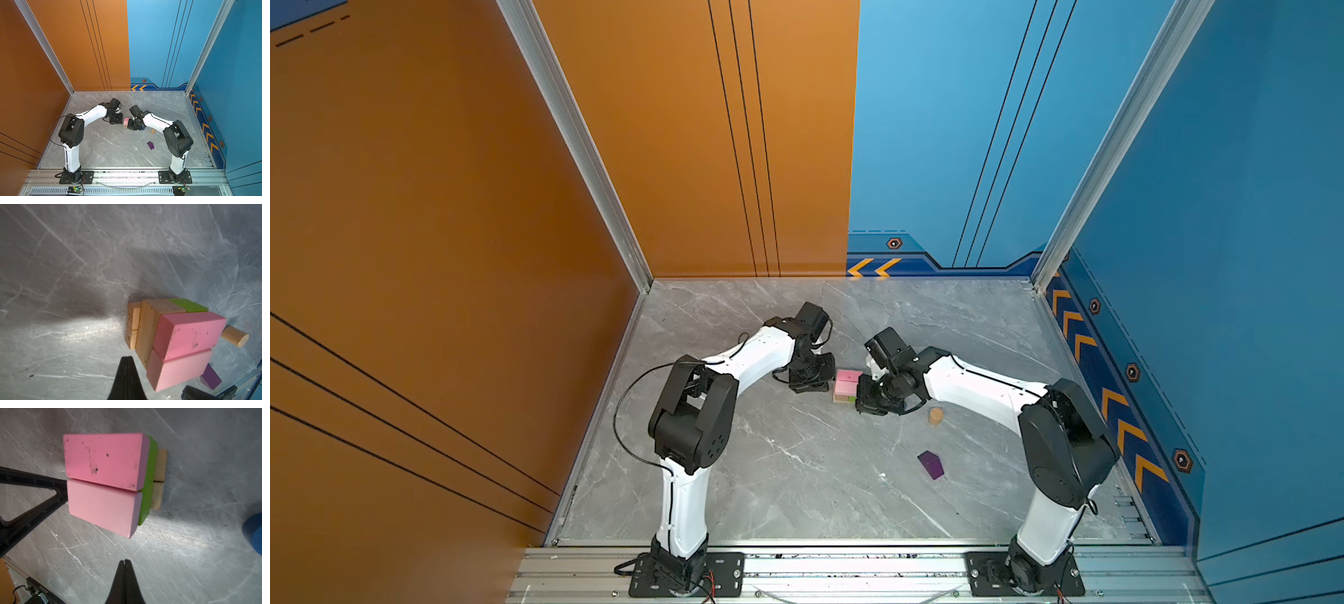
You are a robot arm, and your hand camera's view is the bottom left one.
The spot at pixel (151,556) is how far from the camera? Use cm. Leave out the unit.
14.6
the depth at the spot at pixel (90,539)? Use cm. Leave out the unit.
18.6
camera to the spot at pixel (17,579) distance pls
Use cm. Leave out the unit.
46.5
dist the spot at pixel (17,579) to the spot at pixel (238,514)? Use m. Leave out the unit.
0.757
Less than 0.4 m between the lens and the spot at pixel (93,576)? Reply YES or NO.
YES
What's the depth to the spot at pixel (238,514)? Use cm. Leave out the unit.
9.9
